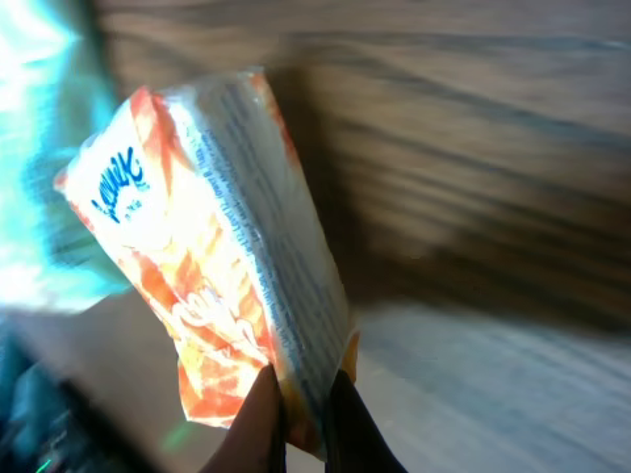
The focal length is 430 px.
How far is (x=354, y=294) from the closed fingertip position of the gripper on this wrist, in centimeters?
2.9

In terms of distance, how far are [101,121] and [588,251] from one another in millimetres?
141

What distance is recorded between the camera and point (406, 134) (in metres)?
0.085

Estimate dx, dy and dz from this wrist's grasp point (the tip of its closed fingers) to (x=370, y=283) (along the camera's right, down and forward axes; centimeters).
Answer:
(1.4, -2.3, 1.4)

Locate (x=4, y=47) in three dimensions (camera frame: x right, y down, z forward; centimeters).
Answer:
(-9.8, -5.9, 13.3)

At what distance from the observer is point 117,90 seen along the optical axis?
0.143m

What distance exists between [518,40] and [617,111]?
0.018 metres

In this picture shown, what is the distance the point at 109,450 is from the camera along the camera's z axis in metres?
0.393

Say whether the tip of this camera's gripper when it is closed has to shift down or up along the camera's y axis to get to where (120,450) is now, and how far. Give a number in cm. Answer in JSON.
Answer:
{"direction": "down", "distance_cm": 16.4}

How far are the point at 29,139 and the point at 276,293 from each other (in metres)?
0.113

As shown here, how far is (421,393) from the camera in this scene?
11.5cm

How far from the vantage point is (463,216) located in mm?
85

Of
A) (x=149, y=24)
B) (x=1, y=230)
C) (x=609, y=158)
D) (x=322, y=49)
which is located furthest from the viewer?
(x=1, y=230)

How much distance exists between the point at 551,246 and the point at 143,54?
0.121 metres

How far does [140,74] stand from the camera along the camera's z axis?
0.132 metres

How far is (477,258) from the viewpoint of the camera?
0.087 meters

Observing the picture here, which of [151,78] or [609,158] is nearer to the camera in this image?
[609,158]

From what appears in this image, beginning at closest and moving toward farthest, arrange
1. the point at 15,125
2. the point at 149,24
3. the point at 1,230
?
the point at 149,24
the point at 15,125
the point at 1,230

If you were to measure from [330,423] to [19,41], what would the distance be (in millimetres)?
141

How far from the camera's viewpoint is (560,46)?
6.3cm

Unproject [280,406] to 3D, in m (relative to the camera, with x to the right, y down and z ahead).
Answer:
(-0.006, 0.030, 0.076)

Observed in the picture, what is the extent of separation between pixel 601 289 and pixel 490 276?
0.063 ft

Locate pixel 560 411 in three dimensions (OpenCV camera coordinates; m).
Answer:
(0.052, 0.037, 0.090)

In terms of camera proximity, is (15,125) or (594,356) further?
(15,125)

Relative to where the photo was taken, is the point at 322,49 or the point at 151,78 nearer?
the point at 322,49

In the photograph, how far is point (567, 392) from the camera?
8.7 centimetres

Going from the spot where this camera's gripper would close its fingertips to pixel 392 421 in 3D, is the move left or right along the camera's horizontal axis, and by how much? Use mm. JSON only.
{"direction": "right", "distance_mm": 23}
